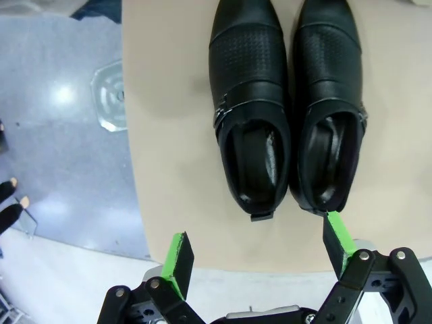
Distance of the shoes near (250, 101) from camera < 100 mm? Nope
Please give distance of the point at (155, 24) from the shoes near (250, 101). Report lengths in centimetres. 18.4 cm
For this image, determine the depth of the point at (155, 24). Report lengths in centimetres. 28.0 cm
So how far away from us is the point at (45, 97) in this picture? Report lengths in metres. 1.304 m
